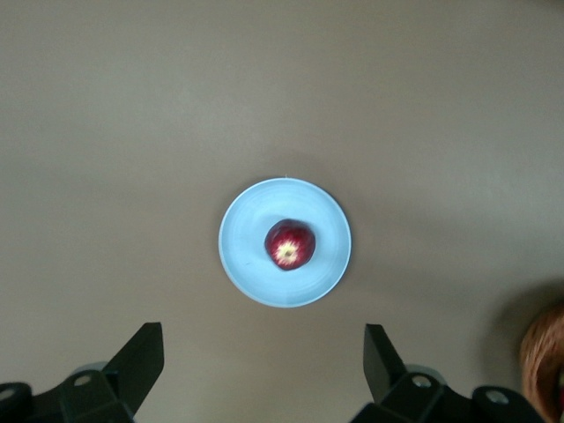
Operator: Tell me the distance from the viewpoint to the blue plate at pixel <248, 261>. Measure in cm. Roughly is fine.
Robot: ~54 cm.
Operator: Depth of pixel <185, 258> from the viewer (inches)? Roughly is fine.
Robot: ~22 in.
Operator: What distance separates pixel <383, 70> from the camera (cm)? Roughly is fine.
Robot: ~49 cm.
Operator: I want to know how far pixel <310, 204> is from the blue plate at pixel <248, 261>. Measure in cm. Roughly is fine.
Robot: ~13 cm.
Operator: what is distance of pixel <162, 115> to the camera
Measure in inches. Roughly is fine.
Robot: ~21 in.
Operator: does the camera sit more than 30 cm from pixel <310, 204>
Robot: Yes.
